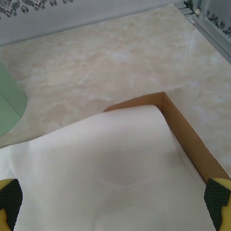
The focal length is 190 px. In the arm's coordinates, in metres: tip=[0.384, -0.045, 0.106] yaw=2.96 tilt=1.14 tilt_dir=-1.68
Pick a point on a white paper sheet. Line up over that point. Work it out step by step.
White paper sheet: at (103, 163)
Going straight down, the gripper lands at: (130, 224)
Gap right in the picture ~ -0.018 m
Gap up in the picture ~ 0.044 m
Picture right, in the arm's axes = (cos(yaw), sin(yaw)) = (cos(2.96), sin(2.96)) = (-0.984, 0.181)
Picture up, in the arm's axes = (-sin(yaw), cos(yaw)) = (-0.181, -0.984)
Move = gap right * picture right + gap up * picture up = -0.018 * (-0.984, 0.181) + 0.044 * (-0.181, -0.984) = (0.010, -0.047) m
New position = tip + move = (0.384, -0.045) + (0.010, -0.047) = (0.394, -0.092) m
Length of the move = sqrt(0.010**2 + (-0.047)**2) = 0.048 m
Lined up to begin with (within 0.02 m)? 0.048 >= 0.02, so no
